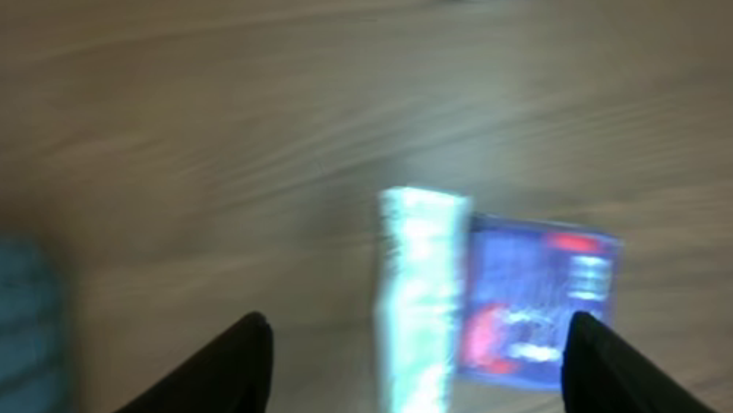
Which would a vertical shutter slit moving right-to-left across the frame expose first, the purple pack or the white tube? The purple pack
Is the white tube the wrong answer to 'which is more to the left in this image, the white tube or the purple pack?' No
